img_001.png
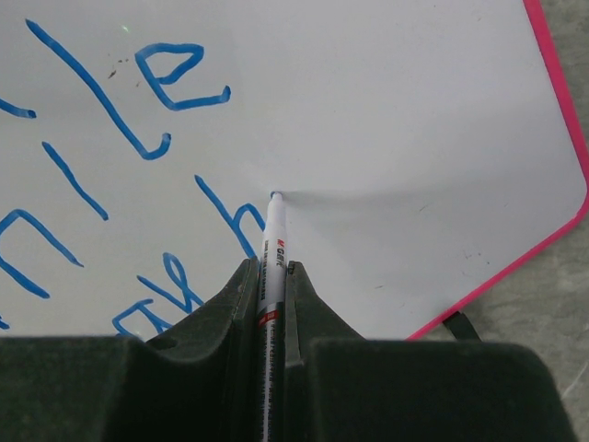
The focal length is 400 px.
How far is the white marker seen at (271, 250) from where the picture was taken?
The image puts the white marker seen at (271, 250) at a depth of 141 mm.

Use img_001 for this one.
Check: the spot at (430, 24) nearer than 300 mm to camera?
yes

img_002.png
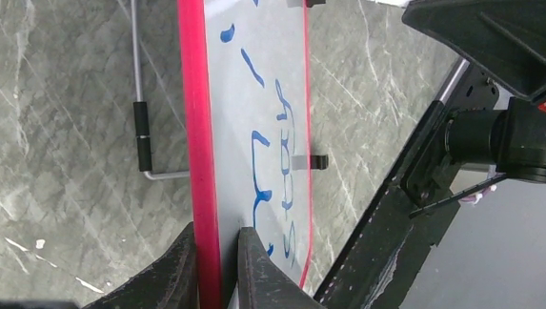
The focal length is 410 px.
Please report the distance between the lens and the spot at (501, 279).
The spot at (501, 279) appears at a camera distance of 629 mm.

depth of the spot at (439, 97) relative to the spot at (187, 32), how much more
Compared with the spot at (187, 32), the spot at (439, 97) is farther from the lens by 408 mm.

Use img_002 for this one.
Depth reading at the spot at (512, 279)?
From the look of it, the spot at (512, 279) is 645 mm from the camera.

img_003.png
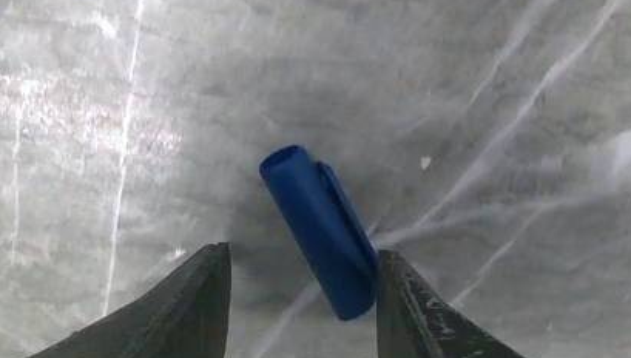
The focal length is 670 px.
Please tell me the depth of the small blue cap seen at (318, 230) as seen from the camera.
From where the picture was taken, the small blue cap seen at (318, 230) is about 146 mm away.

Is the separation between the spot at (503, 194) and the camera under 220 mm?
yes

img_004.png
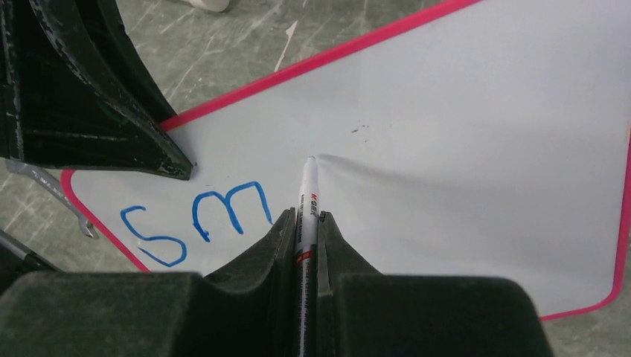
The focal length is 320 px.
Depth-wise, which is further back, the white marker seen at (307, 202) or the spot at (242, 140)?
Between the white marker seen at (307, 202) and the spot at (242, 140), the one lying at greater depth is the spot at (242, 140).

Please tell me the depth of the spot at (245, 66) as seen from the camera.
Looking through the camera, the spot at (245, 66) is about 411 mm away.

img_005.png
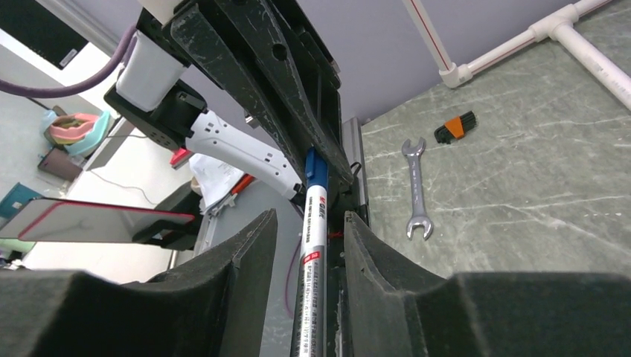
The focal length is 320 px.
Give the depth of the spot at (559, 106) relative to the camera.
The distance between the lens and the spot at (559, 106) is 499 mm.

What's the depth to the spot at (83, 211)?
In camera coordinates, the spot at (83, 211) has a depth of 905 mm.

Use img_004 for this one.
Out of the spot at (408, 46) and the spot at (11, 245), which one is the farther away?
Ranking the spot at (408, 46) and the spot at (11, 245) by depth, the farther comes out as the spot at (11, 245).

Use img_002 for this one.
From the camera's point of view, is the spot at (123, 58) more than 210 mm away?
yes

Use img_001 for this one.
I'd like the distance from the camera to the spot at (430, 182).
In camera coordinates, the spot at (430, 182) has a depth of 204 mm.

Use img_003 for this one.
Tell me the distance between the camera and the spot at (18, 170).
The depth of the spot at (18, 170) is 150 mm.

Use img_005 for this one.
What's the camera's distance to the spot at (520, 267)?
The spot at (520, 267) sits 408 mm from the camera.

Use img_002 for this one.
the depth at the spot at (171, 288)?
In camera coordinates, the spot at (171, 288) has a depth of 85 mm.

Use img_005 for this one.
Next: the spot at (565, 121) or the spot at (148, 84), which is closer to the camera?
Between the spot at (565, 121) and the spot at (148, 84), the one that comes first in depth is the spot at (148, 84).

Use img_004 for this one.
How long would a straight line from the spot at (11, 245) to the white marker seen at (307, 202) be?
The direct distance between the spot at (11, 245) and the white marker seen at (307, 202) works out to 578 mm.

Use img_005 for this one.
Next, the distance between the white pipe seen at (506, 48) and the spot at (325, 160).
As the crow flies, the white pipe seen at (506, 48) to the spot at (325, 160) is 586 mm.

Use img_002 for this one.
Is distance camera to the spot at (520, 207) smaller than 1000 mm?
yes

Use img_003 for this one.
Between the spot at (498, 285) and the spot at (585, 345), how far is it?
The actual distance between the spot at (585, 345) and the spot at (498, 285) is close to 31 mm.

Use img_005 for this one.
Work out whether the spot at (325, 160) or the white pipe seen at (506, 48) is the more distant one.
Of the spot at (325, 160) and the white pipe seen at (506, 48), the one with the larger depth is the white pipe seen at (506, 48).

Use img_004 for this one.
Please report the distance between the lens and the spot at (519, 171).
The spot at (519, 171) has a depth from the camera of 199 mm.

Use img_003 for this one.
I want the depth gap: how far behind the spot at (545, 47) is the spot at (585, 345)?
The camera's distance to the spot at (585, 345) is greater than its distance to the spot at (545, 47) by 30 mm.

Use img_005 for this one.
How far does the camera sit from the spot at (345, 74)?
From where the picture was taken, the spot at (345, 74) is about 725 mm away.

